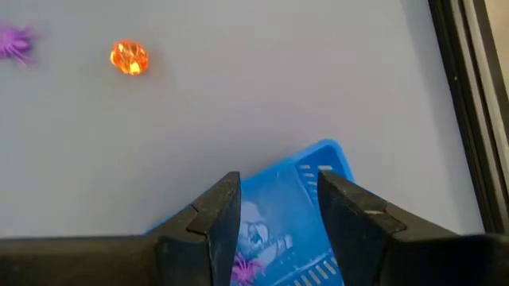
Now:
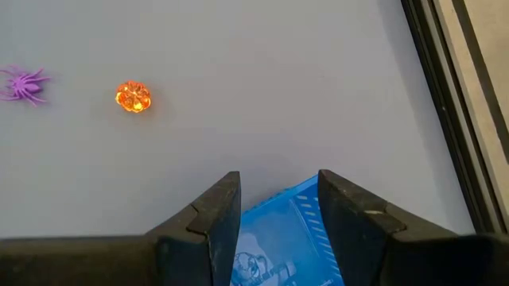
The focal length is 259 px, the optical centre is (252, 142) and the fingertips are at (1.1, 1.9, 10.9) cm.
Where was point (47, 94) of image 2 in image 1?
[36, 52]
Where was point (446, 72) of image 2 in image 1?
[461, 38]
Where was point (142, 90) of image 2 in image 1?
[139, 51]
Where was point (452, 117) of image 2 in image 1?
[464, 89]
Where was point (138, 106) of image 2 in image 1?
[135, 69]
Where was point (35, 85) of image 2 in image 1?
[23, 42]
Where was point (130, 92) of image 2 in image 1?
[126, 53]
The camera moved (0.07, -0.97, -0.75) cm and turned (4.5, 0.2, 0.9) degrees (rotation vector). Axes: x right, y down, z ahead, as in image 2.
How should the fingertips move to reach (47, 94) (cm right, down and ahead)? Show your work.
In image 1: (36, 52)
Lens distortion: small
With the camera's turn undone = (36, 52) rotated by (-4.5, -0.2, -0.9) degrees = (38, 77)
Parallax in y = 77 - 94 = -17 px
Pixels from centre = 77 - 142 = -65 px
Depth = (focal length · move down - pixels from centre · move ahead) / parallax = (259 · (-0.97) - (-65) · (-0.75)) / (-17) = (-251.23 - 48.75) / (-17) = -299.98 / (-17) = 17.6 cm
Right of the camera ≈ -14.1 cm
Down from the camera ≈ -3.3 cm
Offset = (right, down, depth) - fingertips = (-14.1, -3.3, 17.6) - (1.1, 1.9, 10.9) = (-15.2, -5.2, 6.7) cm
Between the fingers? no
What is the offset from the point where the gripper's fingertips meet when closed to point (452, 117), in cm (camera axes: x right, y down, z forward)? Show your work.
In image 1: (464, 89)
Lens distortion: small, but the point shifts too little to triangulate reliably
Estimated depth ≈ 24.1 cm
Right of the camera ≈ 18.8 cm
Down from the camera ≈ -2.3 cm
Offset = (right, down, depth) - fingertips = (18.8, -2.3, 24.1) - (1.1, 1.9, 10.9) = (17.7, -4.2, 13.2) cm
Between the fingers? no
